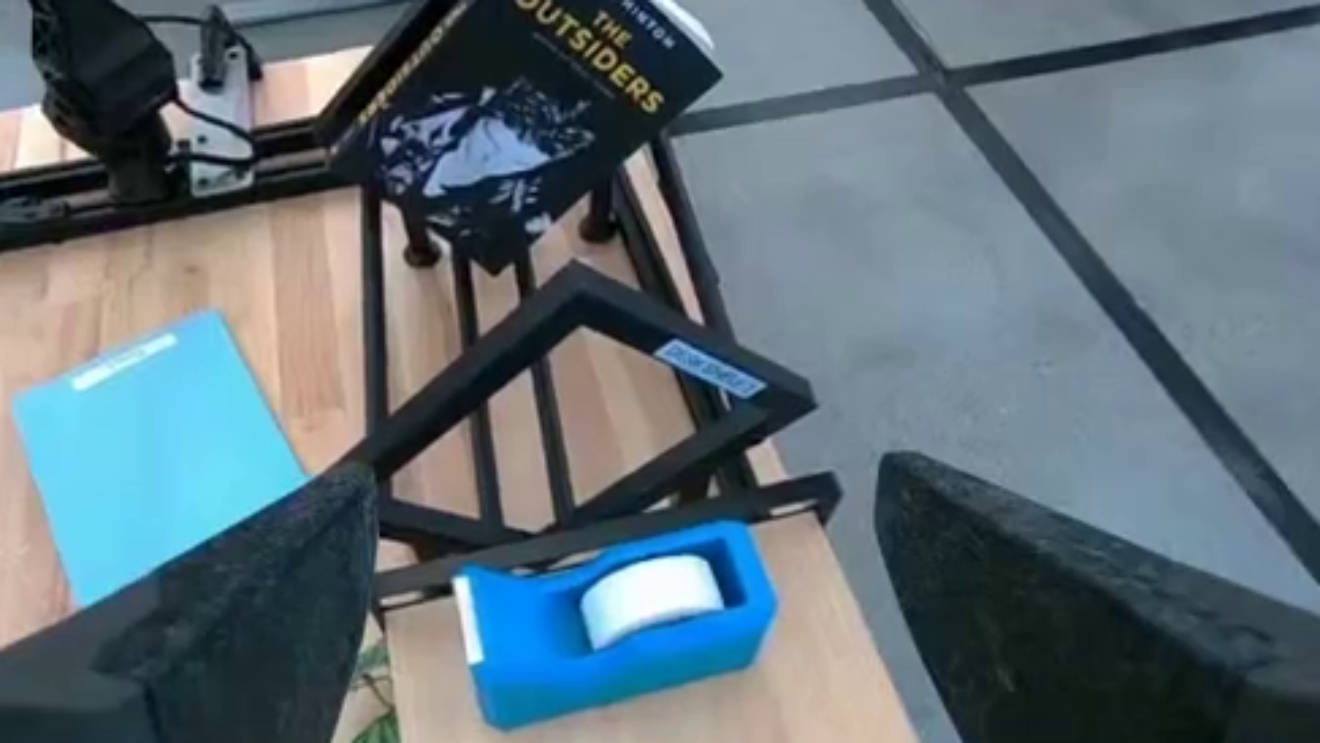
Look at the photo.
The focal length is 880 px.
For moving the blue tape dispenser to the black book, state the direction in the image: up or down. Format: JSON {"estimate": "up"}
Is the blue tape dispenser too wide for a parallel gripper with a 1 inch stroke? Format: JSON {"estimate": true}
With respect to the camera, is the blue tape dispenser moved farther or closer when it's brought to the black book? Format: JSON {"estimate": "farther"}
